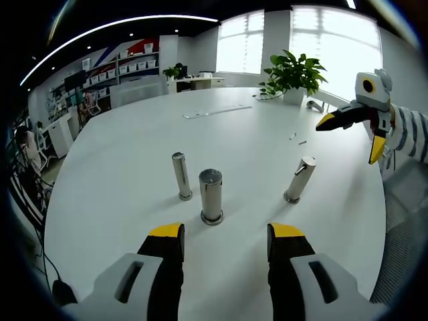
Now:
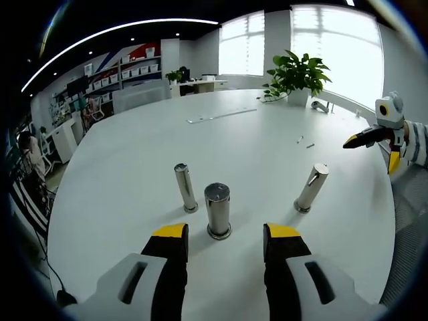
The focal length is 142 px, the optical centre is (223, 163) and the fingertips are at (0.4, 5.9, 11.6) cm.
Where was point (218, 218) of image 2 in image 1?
[211, 204]
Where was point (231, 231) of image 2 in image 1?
[223, 217]
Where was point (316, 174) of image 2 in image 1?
[304, 165]
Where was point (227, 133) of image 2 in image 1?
[223, 129]
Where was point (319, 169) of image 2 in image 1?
[307, 161]
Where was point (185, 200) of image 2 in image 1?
[181, 188]
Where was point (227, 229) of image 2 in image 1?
[219, 215]
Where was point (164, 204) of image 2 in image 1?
[160, 193]
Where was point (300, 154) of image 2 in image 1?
[292, 150]
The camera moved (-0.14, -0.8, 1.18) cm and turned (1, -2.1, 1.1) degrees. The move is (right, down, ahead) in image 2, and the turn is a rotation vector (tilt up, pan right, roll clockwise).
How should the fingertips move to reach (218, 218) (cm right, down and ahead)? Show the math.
In image 1: (211, 204)
Lens distortion: too large to triangulate
Estimated depth ≈ 11.4 cm
Right of the camera ≈ -0.4 cm
Down from the camera ≈ 4.6 cm
From the fingertips = (right, down, depth) − fingertips = (-0.4, 4.6, 11.4) − (0.4, 5.9, 11.6) = (-0.8, -1.3, -0.2) cm
Between the fingers? maybe
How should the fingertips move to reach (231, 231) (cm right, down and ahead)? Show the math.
In image 1: (223, 217)
Lens distortion: too large to triangulate
Estimated depth ≈ 14.0 cm
Right of the camera ≈ 0.8 cm
Down from the camera ≈ 7.2 cm
From the fingertips = (right, down, depth) − fingertips = (0.8, 7.2, 14.0) − (0.4, 5.9, 11.6) = (0.4, 1.3, 2.4) cm
Between the fingers? no
